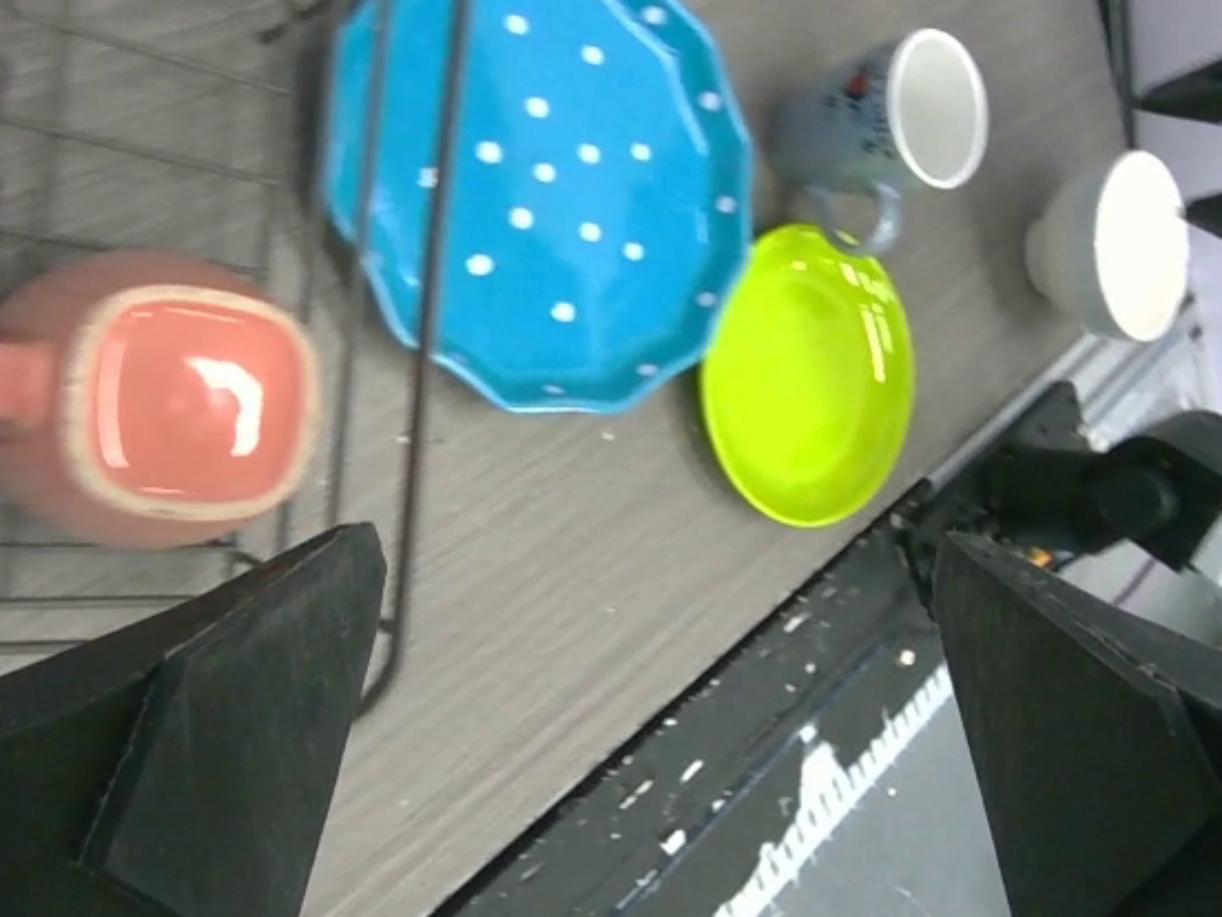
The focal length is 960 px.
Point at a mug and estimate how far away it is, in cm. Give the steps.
Pixel: (882, 129)
Endpoints: (802, 197), (978, 74)
Apparent size = √((978 - 802)² + (197 - 74)²) = 215 px
True size ≈ 9.7 cm
Depth = focal length · true size / apparent size = 960 · 9.7 / 215 = 43.3 cm
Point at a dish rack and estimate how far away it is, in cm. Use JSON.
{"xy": [27, 69], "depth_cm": 28.7}
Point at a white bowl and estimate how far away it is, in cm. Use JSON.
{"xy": [1110, 242], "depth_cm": 58.4}
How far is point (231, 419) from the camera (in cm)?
20.5
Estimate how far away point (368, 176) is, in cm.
30.6
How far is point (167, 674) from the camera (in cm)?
8.6
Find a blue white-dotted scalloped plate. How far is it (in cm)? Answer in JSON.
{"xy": [596, 262], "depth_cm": 41.0}
